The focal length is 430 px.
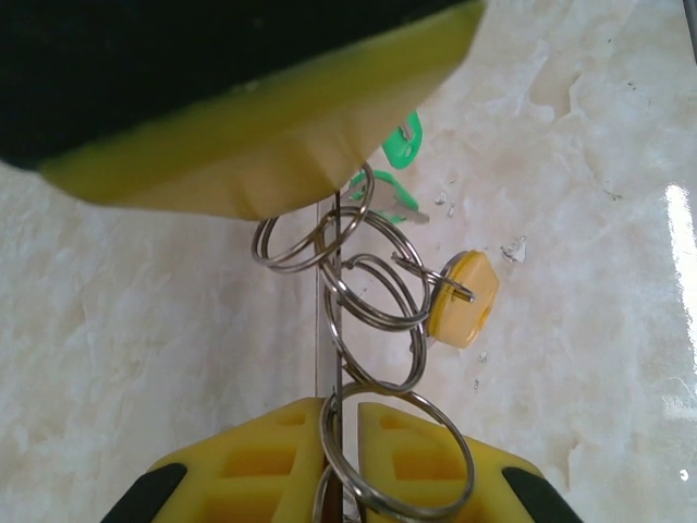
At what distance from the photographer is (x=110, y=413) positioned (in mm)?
319

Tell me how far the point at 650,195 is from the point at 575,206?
0.037 metres

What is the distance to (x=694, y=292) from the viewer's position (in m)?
0.210

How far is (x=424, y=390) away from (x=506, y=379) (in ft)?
0.149

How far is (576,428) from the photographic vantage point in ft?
0.694

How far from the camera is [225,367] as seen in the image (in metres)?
0.295

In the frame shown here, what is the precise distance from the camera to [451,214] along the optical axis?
268 mm

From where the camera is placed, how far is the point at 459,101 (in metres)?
0.289

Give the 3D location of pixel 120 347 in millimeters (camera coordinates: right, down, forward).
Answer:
(-174, 64, 334)

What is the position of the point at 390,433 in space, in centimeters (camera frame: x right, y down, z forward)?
(0.9, 2.9, 7.4)

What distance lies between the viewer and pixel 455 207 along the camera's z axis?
0.879 ft

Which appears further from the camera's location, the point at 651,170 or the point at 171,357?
the point at 171,357

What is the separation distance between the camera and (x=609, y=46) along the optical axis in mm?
262

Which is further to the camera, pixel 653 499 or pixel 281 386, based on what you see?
pixel 281 386

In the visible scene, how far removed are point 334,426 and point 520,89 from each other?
0.886 ft

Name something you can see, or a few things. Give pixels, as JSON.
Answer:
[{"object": "yellow-capped key", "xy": [462, 298]}]

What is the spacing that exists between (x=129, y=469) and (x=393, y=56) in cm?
34.6

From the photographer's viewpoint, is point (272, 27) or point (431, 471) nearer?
point (272, 27)
